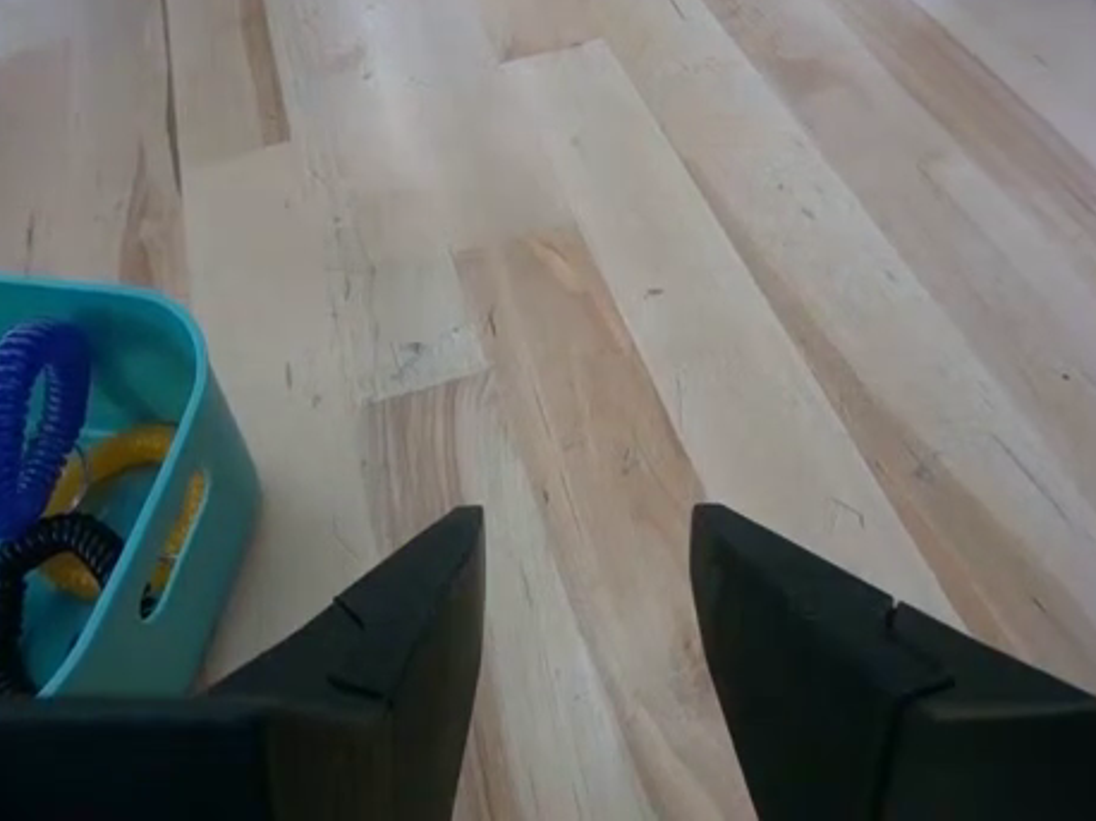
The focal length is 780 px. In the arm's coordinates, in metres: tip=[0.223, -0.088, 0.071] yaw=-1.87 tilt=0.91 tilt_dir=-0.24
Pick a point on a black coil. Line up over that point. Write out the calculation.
Black coil: at (75, 534)
Where the gripper would land: (593, 673)
Gap right in the picture: about -0.122 m
Gap up in the picture: about 0.027 m
Picture right, in the arm's axes = (cos(yaw), sin(yaw)) = (cos(-1.87), sin(-1.87)) = (-0.295, -0.956)
Picture up, in the arm's axes = (-sin(yaw), cos(yaw)) = (0.956, -0.295)
Move = gap right * picture right + gap up * picture up = -0.122 * (-0.295, -0.956) + 0.027 * (0.956, -0.295) = (0.062, 0.109) m
New position = tip + move = (0.223, -0.088) + (0.062, 0.109) = (0.285, 0.021) m
Distance to move = sqrt(0.062^2 + 0.109^2) = 0.125 m
Lined up to begin with (within 0.02 m)? 0.125 >= 0.02, so no
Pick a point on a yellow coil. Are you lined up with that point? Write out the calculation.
Yellow coil: at (135, 448)
Where the gripper would land: (593, 673)
Gap right in the picture: about -0.125 m
Gap up in the picture: about 0.060 m
Picture right, in the arm's axes = (cos(yaw), sin(yaw)) = (cos(-1.87), sin(-1.87)) = (-0.295, -0.956)
Picture up, in the arm's axes = (-sin(yaw), cos(yaw)) = (0.956, -0.295)
Move = gap right * picture right + gap up * picture up = -0.125 * (-0.295, -0.956) + 0.060 * (0.956, -0.295) = (0.094, 0.102) m
New position = tip + move = (0.223, -0.088) + (0.094, 0.102) = (0.317, 0.014) m
Distance to move = sqrt(0.094^2 + 0.102^2) = 0.139 m
Lined up (within 0.02 m)? 0.139 >= 0.02, so no
